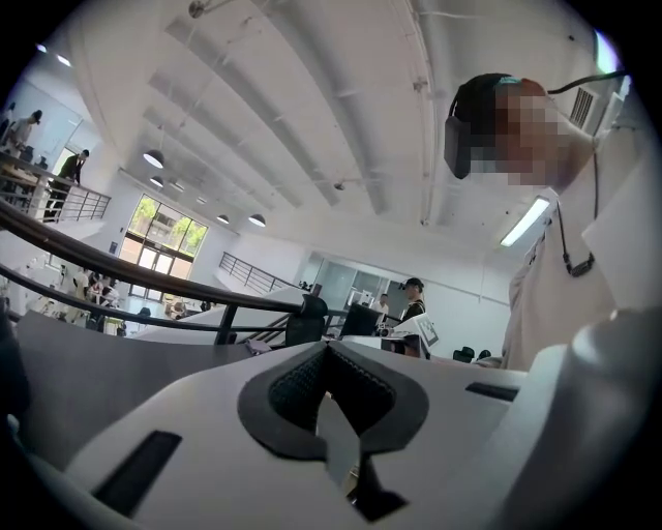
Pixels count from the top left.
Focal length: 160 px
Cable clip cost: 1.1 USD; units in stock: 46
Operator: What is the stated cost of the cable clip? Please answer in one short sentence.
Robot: The stated cost of the cable clip is 1.1 USD.
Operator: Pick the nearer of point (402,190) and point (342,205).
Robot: Point (402,190) is closest.
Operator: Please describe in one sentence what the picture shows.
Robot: The picture shows a fisheye view of a bright indoor space with a high white ceiling, dark railings, hanging lamps and several people, including one nearby whose face is pixelated.
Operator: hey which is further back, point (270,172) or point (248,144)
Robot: It would be point (270,172).
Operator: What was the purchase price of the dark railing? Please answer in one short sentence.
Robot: The price of the railing cannot be determined from the photo.
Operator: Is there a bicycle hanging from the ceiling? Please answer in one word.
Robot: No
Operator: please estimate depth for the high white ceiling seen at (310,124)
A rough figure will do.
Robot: That's 226 cm.
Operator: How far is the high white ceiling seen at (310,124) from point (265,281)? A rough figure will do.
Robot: approx 454 cm
